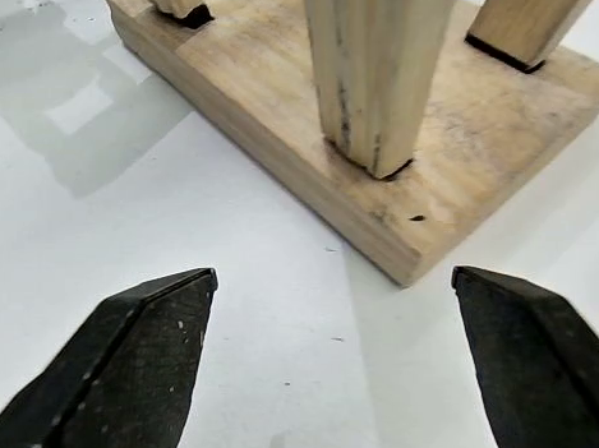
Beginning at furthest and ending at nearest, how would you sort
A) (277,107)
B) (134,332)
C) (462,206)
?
(277,107), (462,206), (134,332)

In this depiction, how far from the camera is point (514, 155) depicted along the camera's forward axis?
0.148 meters

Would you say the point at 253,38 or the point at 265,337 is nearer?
the point at 265,337

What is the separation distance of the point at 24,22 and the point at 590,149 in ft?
1.161

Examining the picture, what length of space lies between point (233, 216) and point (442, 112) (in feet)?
0.331

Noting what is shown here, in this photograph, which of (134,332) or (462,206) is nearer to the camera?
(134,332)

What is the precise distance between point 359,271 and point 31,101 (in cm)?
21.2

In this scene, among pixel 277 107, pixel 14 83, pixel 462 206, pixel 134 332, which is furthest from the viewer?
pixel 14 83

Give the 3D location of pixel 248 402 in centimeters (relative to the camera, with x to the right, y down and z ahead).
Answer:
(-1.8, 6.2, 13.3)

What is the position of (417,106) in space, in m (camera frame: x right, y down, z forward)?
(0.037, -0.037, 0.123)

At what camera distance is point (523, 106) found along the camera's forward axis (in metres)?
0.161

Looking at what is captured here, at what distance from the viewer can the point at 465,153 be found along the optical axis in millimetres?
150

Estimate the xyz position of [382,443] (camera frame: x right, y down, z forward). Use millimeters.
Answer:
(27, 72, 120)

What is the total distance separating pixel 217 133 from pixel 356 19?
0.119 meters

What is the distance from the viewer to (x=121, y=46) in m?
0.260

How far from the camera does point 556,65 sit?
17.3 centimetres

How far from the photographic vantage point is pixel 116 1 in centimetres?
23.2

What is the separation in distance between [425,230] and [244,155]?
0.102 meters

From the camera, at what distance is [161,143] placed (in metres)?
0.209

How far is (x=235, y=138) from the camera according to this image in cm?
20.0

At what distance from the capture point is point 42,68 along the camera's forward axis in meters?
0.256

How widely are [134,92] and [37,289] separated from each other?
0.120 m

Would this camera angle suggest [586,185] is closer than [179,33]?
Yes
